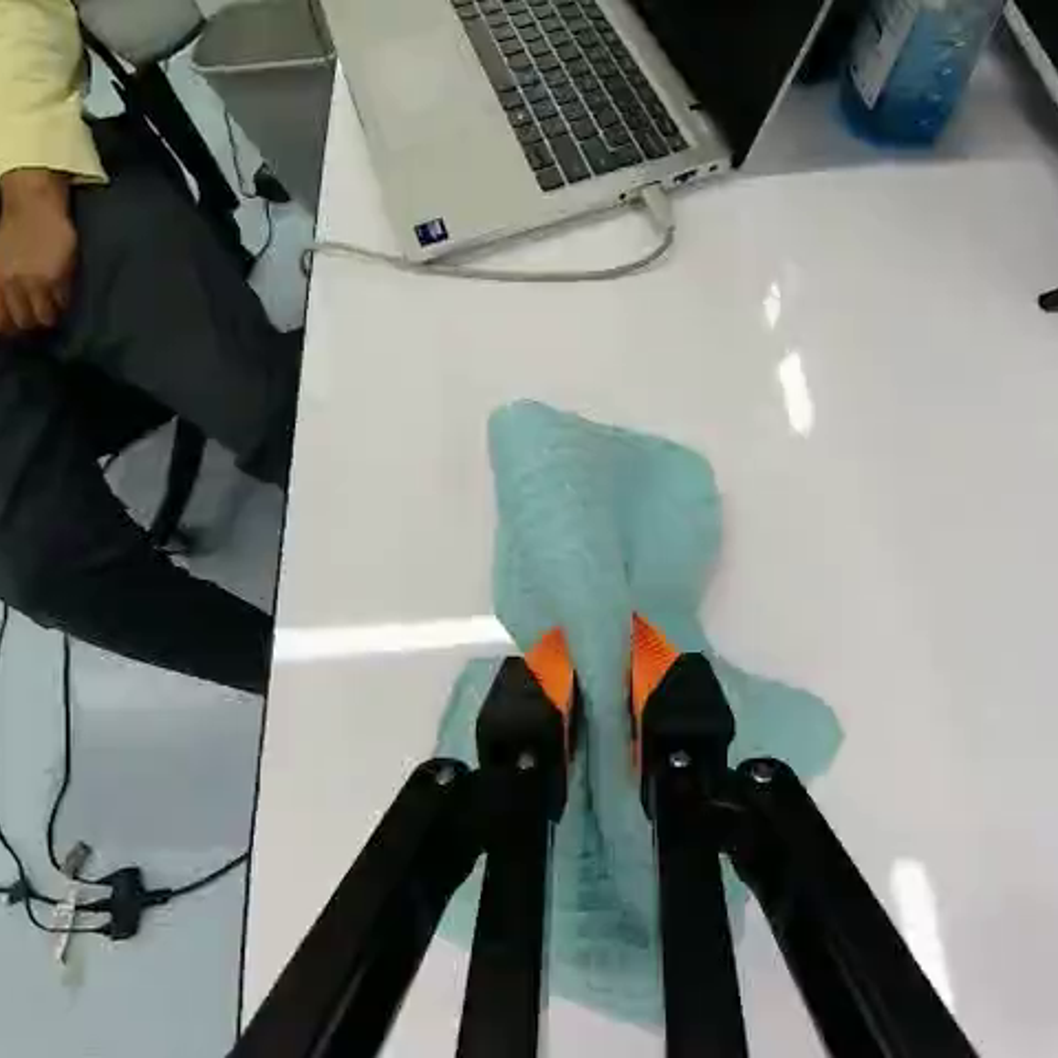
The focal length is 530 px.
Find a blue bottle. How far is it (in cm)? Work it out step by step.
Location: (918, 49)
Edge pixels: (858, 34), (964, 83)
Apparent span = √((964 − 858)² + (83 − 34)²) = 117 px
Actual span ≈ 7.4 cm
Distance = focal length × actual span ÷ apparent span = 530 × 7.4 ÷ 117 = 33.5 cm
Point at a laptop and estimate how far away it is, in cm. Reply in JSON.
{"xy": [516, 115], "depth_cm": 35.6}
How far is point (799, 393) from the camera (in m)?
0.296
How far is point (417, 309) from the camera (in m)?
0.316
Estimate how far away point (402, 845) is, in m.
0.107
